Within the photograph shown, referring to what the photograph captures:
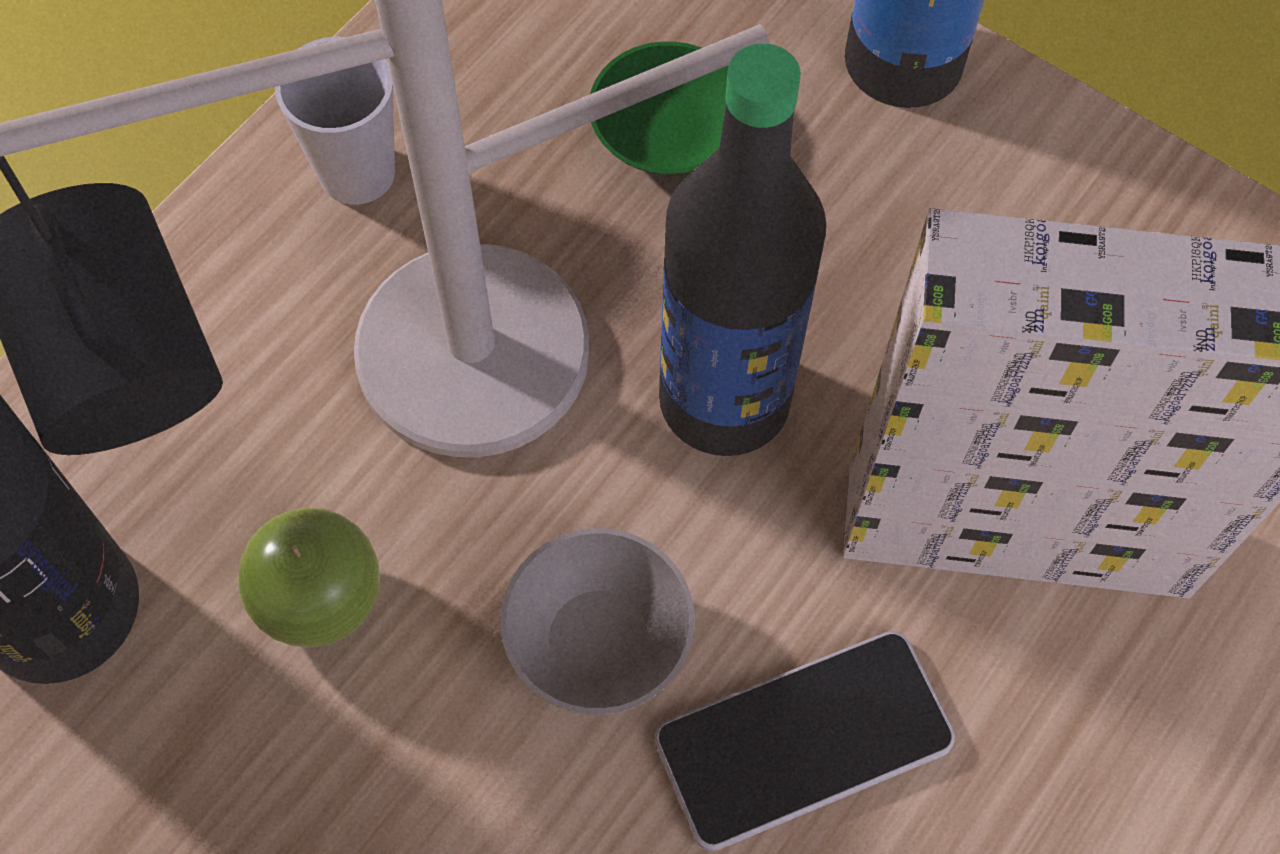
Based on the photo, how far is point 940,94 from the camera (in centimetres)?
103.3

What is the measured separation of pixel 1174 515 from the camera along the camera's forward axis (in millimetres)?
804

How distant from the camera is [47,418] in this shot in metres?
0.740

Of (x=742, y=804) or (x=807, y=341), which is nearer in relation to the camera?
(x=742, y=804)

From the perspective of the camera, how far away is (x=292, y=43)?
1869 millimetres

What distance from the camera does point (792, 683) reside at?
871mm

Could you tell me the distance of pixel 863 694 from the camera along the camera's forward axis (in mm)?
869

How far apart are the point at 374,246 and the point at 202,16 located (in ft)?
3.346

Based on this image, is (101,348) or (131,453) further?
(131,453)

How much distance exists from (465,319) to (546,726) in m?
0.222

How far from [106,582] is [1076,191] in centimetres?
60.6

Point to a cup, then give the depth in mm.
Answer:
(355, 148), 941 mm

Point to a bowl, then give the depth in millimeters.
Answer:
(597, 621), 889 millimeters

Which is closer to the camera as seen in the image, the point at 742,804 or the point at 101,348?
the point at 101,348

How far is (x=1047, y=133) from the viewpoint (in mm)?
1029

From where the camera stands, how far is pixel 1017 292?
668mm

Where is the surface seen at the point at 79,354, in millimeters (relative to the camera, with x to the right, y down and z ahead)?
(-248, -32, 734)

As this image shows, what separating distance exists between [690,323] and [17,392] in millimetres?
406

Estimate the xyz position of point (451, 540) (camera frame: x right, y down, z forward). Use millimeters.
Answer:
(-104, 63, 913)
